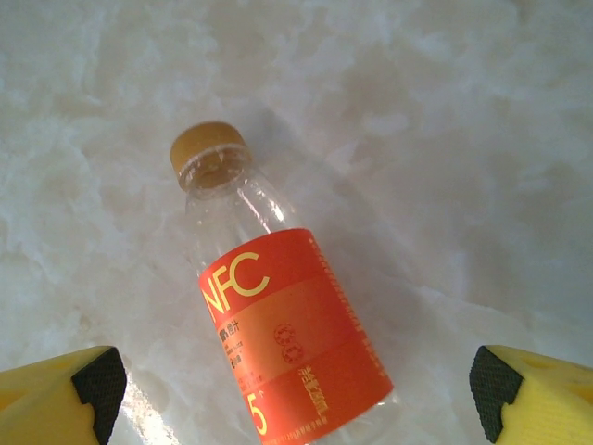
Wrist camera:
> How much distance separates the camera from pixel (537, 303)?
approx. 17.6 cm
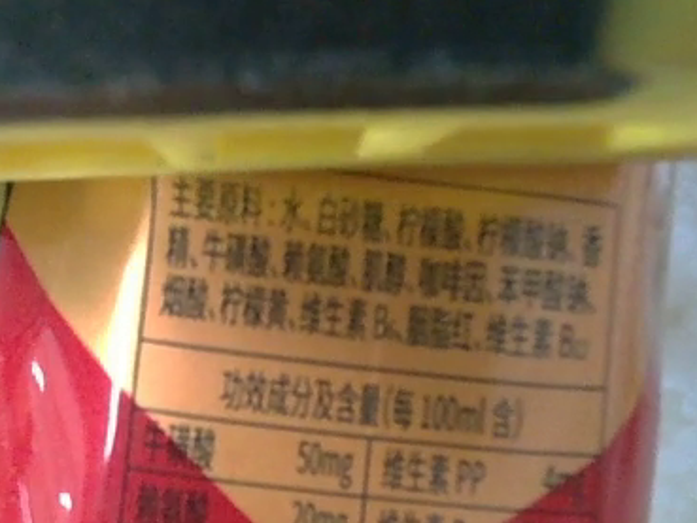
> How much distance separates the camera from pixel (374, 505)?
approx. 5.4 cm
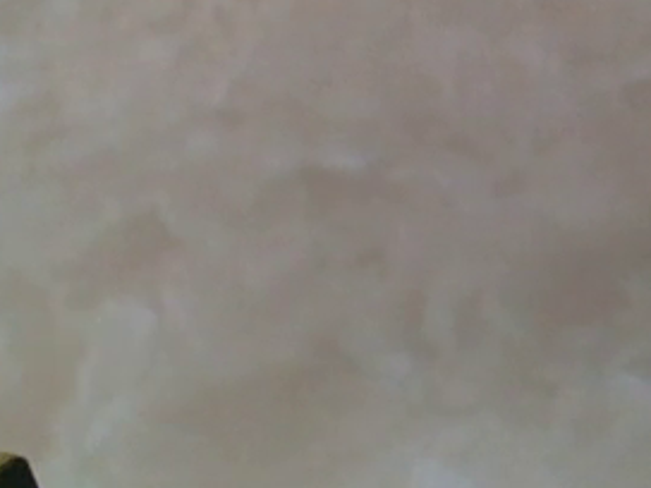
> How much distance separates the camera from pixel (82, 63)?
approx. 34.9 cm
